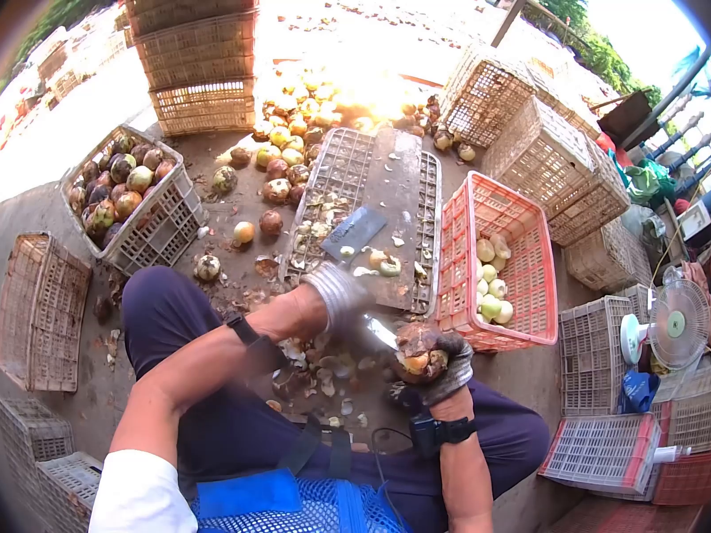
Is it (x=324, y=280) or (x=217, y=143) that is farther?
(x=217, y=143)

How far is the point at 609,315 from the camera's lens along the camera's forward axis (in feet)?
2.306

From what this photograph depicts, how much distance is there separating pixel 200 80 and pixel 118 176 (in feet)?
1.585

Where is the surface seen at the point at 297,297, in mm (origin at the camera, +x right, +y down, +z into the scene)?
(-78, 41, 362)

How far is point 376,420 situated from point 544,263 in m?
0.726

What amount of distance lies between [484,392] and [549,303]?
43.8 centimetres

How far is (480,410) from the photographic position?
1.283ft

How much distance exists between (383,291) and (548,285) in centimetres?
57.7

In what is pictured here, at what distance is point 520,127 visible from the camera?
0.828 metres

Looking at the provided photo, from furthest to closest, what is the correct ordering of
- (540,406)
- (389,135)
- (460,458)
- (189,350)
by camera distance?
(540,406)
(389,135)
(460,458)
(189,350)

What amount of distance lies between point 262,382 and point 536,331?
83.6 centimetres

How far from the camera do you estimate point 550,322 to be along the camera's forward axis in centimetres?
64.7

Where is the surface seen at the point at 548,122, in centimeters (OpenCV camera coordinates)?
(68.8, -53.0, 69.9)

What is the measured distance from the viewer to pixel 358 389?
2.363 ft

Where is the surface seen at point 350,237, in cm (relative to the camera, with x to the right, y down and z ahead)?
(-1.1, -6.1, 57.0)

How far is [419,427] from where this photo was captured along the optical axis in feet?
1.086

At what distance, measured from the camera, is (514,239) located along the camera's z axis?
920mm

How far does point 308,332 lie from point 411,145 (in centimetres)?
59.1

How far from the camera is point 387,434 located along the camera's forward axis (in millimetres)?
687

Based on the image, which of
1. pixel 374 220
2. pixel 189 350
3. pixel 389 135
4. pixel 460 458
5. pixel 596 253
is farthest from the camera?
pixel 596 253

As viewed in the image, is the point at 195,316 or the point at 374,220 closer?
the point at 195,316

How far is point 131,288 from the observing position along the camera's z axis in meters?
0.272

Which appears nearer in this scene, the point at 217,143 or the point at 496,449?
the point at 496,449
